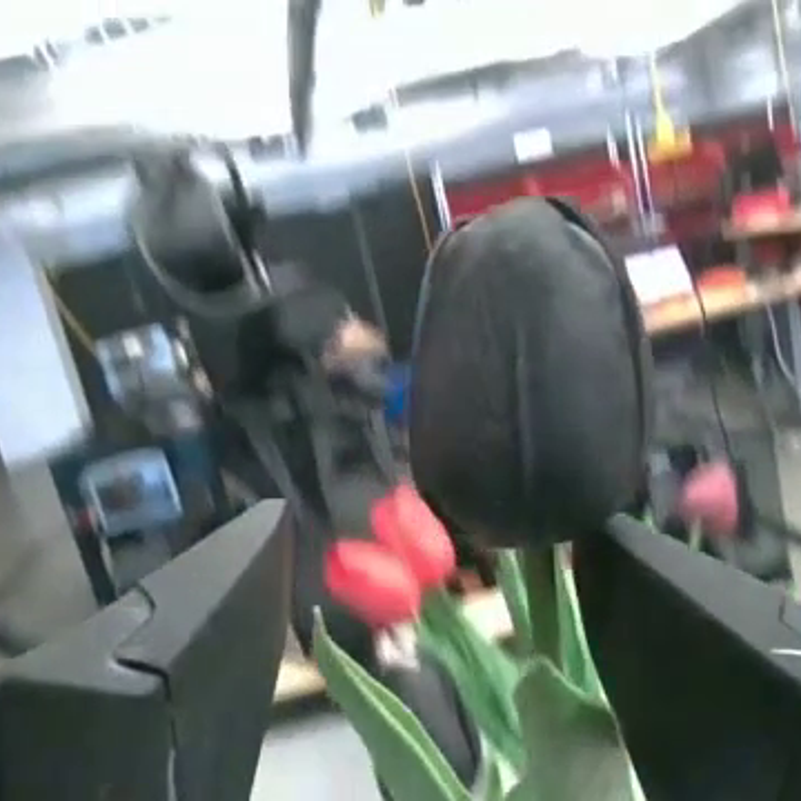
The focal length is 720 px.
What's the spacing between the jaw tips and the long leaf at (x=483, y=670), in m?
0.263 m

